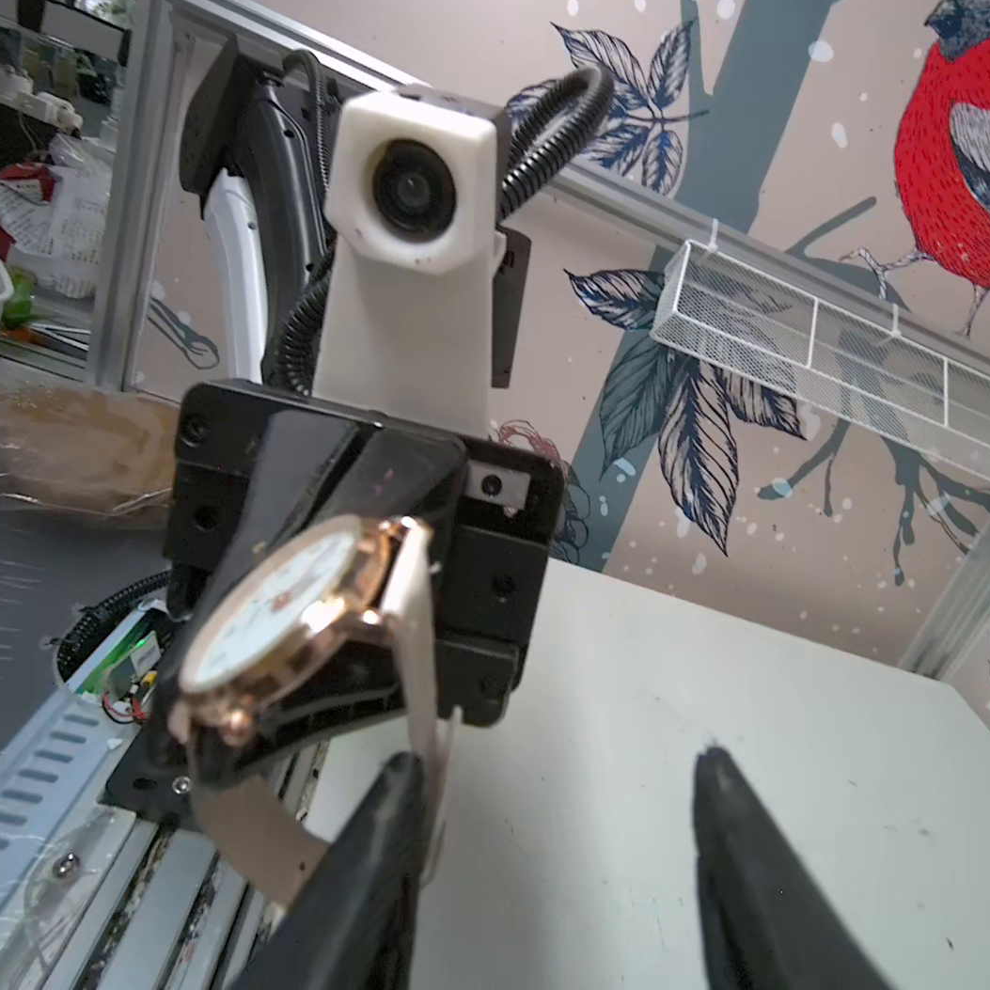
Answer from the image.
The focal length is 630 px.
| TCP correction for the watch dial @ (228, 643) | 0.05 meters to the left and 0.02 meters up |
